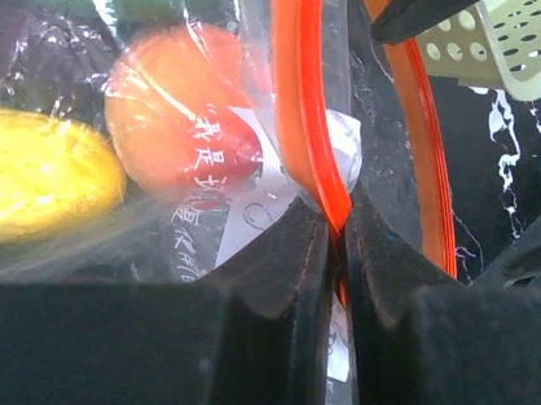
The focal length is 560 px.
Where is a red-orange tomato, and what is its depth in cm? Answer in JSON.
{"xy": [184, 142], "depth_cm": 18.3}
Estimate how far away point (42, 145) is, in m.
0.173
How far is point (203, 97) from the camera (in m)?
0.186
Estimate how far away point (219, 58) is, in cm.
18.9
